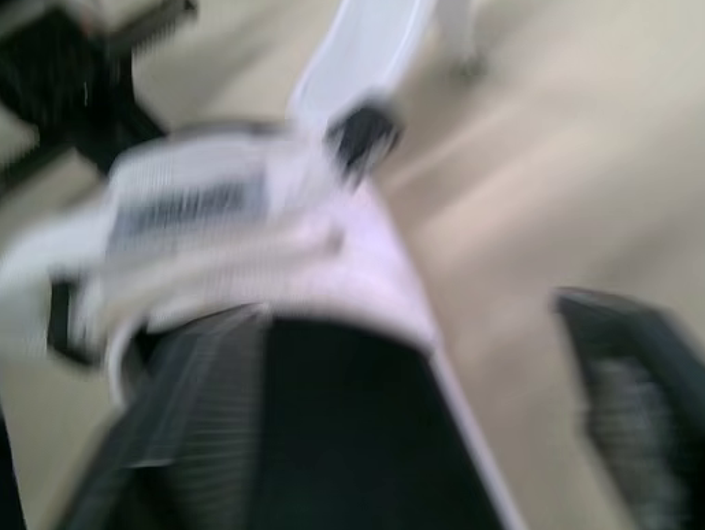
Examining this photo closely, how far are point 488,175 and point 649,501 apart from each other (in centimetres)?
14.1

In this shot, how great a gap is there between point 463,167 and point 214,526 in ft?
0.527

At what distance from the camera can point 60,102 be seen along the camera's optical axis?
0.723 ft

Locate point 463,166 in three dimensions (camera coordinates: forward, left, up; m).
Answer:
(0.200, -0.042, 0.037)

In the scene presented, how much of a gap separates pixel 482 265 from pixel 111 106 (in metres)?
0.167

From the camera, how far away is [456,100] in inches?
8.58

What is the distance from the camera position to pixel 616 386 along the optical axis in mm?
77

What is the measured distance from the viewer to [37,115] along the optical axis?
0.223 m

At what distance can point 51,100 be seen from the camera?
0.219 meters

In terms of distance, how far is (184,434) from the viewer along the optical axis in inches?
2.57

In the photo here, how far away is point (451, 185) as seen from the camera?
19.8cm

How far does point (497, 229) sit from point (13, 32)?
0.203 m

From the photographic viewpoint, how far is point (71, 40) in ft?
0.721

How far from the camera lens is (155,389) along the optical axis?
0.071 meters

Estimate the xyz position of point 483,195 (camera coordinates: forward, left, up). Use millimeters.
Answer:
(191, -48, 25)

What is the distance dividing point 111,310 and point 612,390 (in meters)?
0.118

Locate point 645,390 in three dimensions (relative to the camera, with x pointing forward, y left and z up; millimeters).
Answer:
(71, -40, -17)
